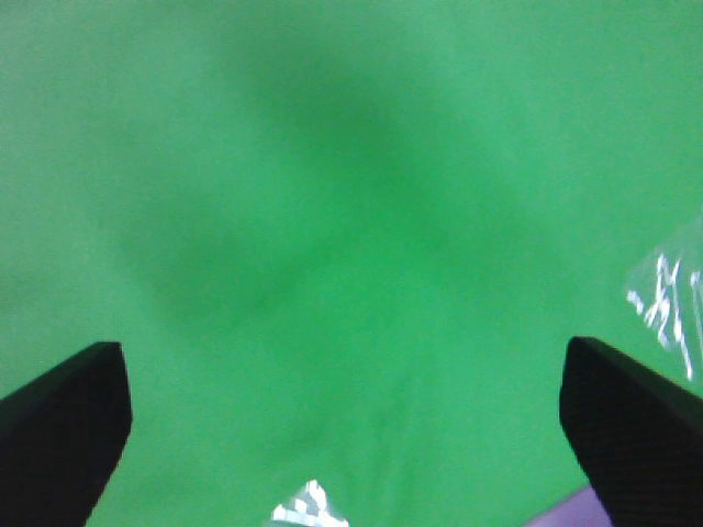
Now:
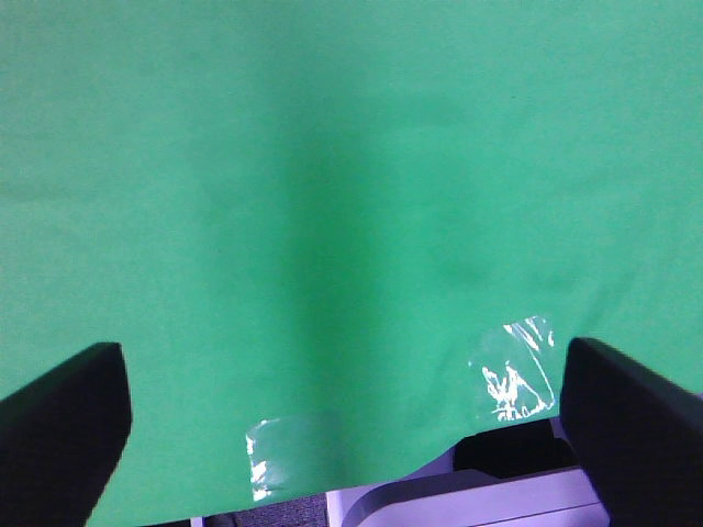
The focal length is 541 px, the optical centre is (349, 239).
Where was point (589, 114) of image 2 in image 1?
[271, 184]
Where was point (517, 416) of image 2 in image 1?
out of view
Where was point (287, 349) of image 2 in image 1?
out of view
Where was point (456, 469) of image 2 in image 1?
out of view
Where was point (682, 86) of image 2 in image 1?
[389, 80]
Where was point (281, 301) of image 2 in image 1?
out of view
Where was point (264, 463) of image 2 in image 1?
out of view
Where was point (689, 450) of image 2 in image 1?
on the gripper
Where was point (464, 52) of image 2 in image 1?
[42, 185]
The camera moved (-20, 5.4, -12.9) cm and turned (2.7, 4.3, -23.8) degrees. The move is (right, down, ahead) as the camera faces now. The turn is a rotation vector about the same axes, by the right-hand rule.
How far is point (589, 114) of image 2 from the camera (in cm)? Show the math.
Match in image 1: (271, 184)
Lens distortion: small
Corrected for the turn = (271, 184) rotated by (-2.7, -4.3, 23.8) degrees = (255, 173)
Disparity in x = 255 − 589 = -334 px
Pixels from centre = 255 − 349 = -94 px
Depth = (focal length × move right − pixels from centre × move ahead) ÷ disparity = (541 × (-20) − (-94) × (-12.9)) ÷ (-334) = (-10820 − 1212.6) ÷ (-334) = -12032.6 ÷ (-334) = 36.0 cm
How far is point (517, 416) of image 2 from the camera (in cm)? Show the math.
Match in image 1: out of view, so can't triangulate
Estimated depth ≈ 36.8 cm
